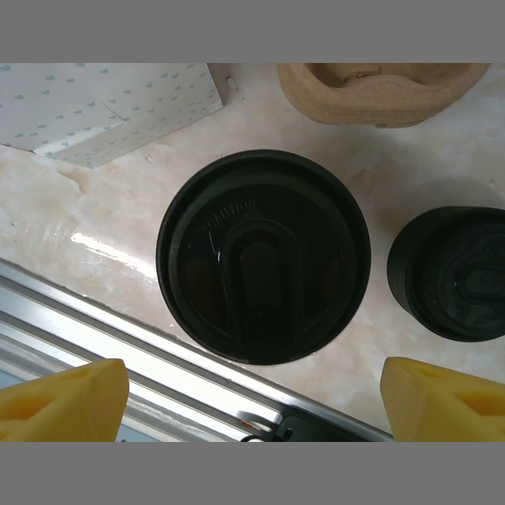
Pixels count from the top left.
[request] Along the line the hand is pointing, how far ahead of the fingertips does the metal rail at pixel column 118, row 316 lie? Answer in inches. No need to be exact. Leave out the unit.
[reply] 5
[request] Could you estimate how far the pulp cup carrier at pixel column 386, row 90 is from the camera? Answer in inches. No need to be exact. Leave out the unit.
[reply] 6
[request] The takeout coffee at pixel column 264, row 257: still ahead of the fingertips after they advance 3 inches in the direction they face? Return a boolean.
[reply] False
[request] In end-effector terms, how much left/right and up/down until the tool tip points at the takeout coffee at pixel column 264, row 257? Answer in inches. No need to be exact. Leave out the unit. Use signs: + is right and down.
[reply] [0, -1]
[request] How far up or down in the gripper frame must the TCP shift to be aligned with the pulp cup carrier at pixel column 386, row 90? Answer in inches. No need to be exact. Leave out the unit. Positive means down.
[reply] -3
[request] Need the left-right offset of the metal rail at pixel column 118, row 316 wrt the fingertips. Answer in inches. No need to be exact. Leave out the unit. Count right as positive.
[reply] -4
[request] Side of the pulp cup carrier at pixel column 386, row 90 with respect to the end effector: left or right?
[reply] right
